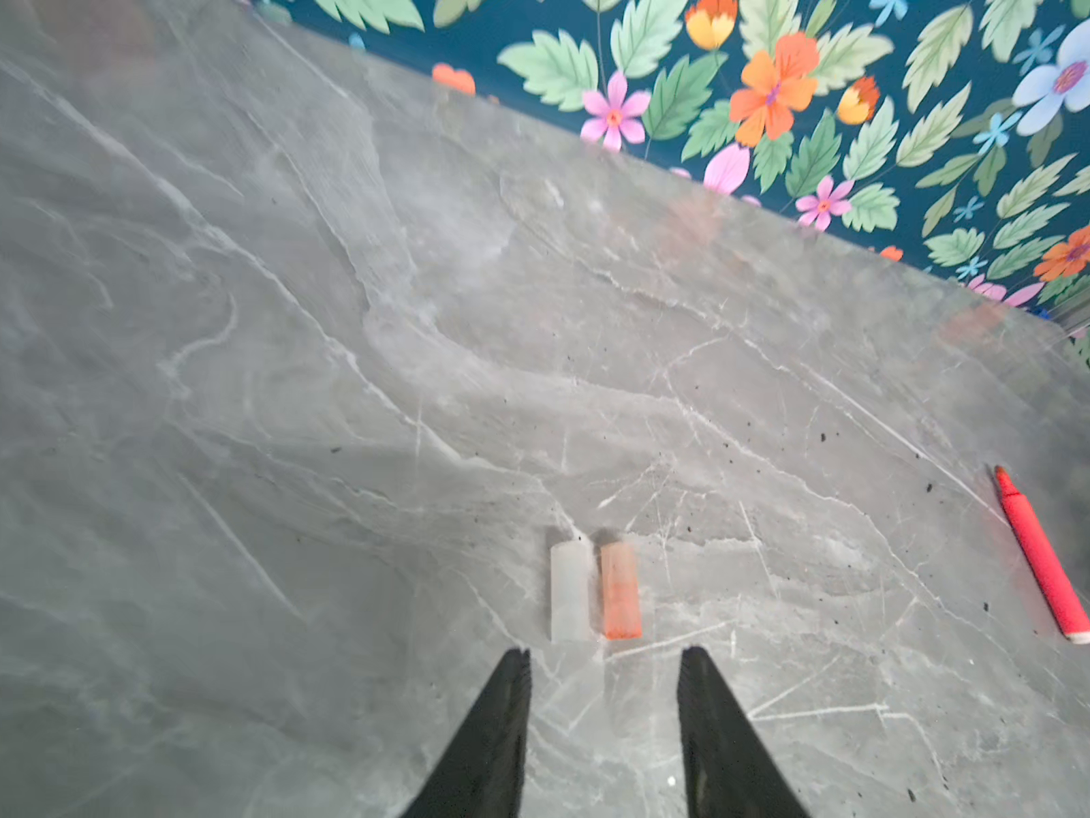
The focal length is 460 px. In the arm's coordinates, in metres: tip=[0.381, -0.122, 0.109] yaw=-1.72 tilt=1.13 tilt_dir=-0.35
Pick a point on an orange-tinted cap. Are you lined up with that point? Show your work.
Orange-tinted cap: at (621, 592)
Where the gripper would land if lowered vertically: (501, 717)
Offset right in the image ≈ 0.042 m
Offset up in the image ≈ 0.042 m
Image right, in the arm's axes = (cos(yaw), sin(yaw)) = (cos(-1.72), sin(-1.72)) = (-0.149, -0.989)
Image up, in the arm's axes = (-sin(yaw), cos(yaw)) = (0.989, -0.149)
Move = offset right · image right + offset up · image up = 0.042 · (-0.149, -0.989) + 0.042 · (0.989, -0.149) = (0.035, -0.048) m
Goal = tip + move = (0.381, -0.122) + (0.035, -0.048) = (0.416, -0.170) m
Distance to move = √(0.035² + (-0.048)²) = 0.059 m
Lined up (within 0.02 m)? 0.059 ≥ 0.02, so no
